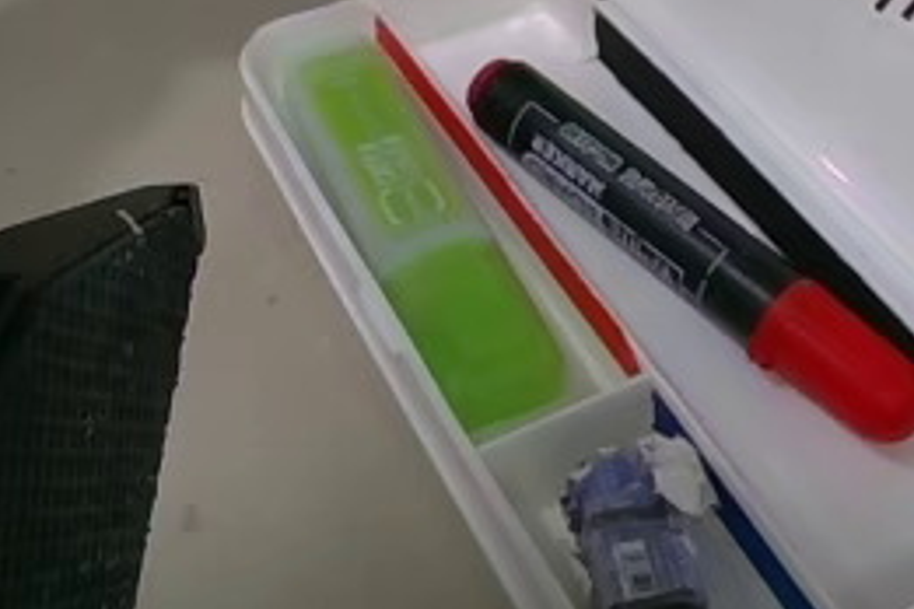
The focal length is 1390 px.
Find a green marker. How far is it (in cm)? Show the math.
Location: (467, 313)
Edges: (368, 268), (470, 207)
Size in the image = √((470 − 368)² + (268 − 207)²) = 119 px
Actual size ≈ 2.4 cm
Depth = focal length × actual size / size in the image = 1390 × 2.4 / 119 = 28.0 cm
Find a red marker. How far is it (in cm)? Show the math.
Location: (803, 337)
Edges: (672, 288), (725, 218)
Size in the image = √((725 − 672)² + (288 − 218)²) = 88 px
Actual size ≈ 1.7 cm
Depth = focal length × actual size / size in the image = 1390 × 1.7 / 88 = 26.9 cm
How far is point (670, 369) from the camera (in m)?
0.27
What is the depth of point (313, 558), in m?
0.25
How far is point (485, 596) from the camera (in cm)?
24.4
